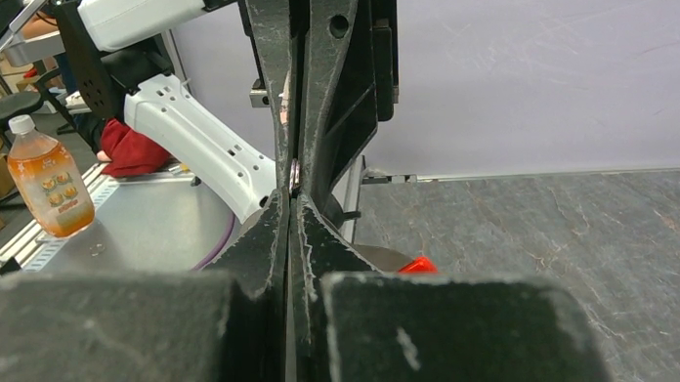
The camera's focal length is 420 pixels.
[request] So how long's the bottle? Tell me briefly.
[reply] Best guess, 19.9 centimeters.
[request] How far into the scene is the bottle, counting from the camera? Tell me briefly.
[reply] About 62.0 centimeters from the camera.
